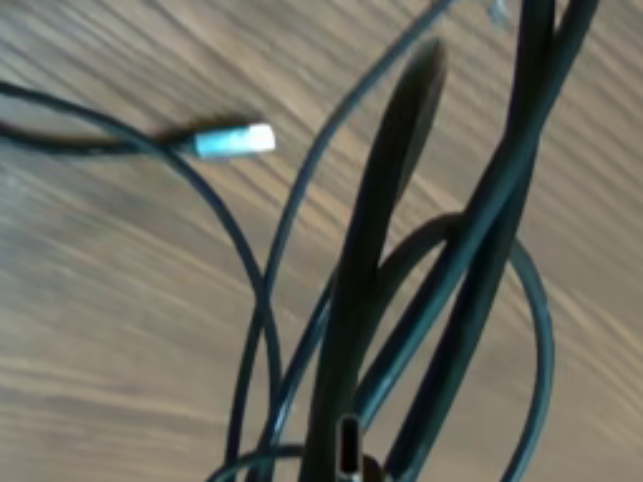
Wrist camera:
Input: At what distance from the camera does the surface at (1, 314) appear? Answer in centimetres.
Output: Approx. 33 cm.
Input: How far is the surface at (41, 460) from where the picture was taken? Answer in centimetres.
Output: Approx. 40 cm.
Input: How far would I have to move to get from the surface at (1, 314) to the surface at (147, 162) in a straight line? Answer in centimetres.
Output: Approx. 9 cm.
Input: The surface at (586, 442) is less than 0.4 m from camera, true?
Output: No.
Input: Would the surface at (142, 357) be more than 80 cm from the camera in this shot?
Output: No.
